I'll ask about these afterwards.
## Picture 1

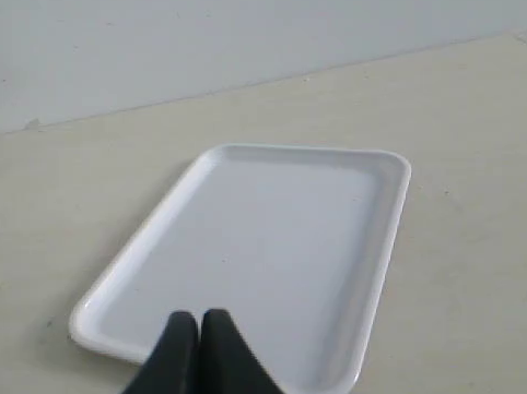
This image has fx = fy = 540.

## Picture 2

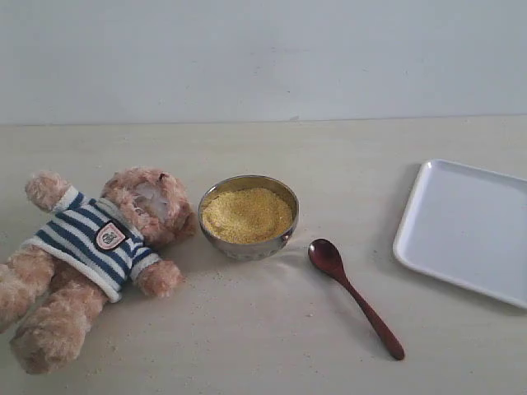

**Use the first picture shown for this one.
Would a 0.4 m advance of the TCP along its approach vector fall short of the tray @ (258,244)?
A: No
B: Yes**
A: No

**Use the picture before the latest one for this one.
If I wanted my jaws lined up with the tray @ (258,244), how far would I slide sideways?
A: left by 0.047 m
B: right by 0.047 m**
B: right by 0.047 m

